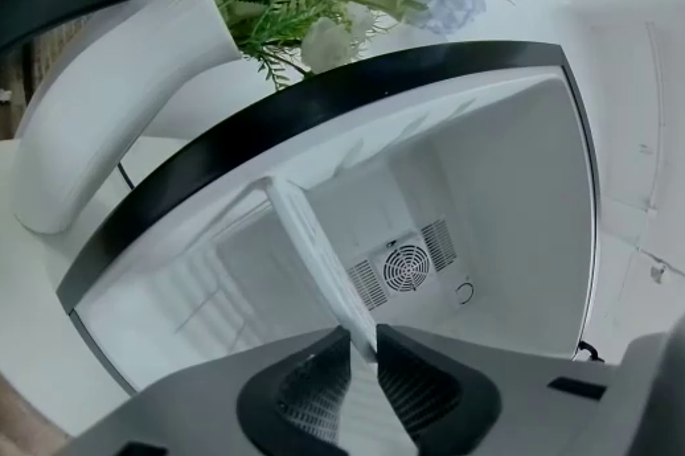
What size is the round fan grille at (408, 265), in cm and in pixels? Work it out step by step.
Actual span ≈ 8.3 cm
Endpoints: (388, 286), (423, 250)
Span in pixels = √((423 − 388)² + (286 − 250)²) = 50 px
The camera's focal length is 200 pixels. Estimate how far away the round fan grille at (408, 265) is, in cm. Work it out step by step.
Distance from the camera = focal length × actual span / span in pixels = 200 × 8.3 / 50 = 33.2 cm
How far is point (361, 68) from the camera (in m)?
0.069
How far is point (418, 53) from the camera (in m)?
0.072
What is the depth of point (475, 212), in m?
0.280
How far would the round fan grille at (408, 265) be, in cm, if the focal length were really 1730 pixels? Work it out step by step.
Distance from the camera = focal length × actual span / span in pixels = 1730 × 8.3 / 50 = 287.2 cm
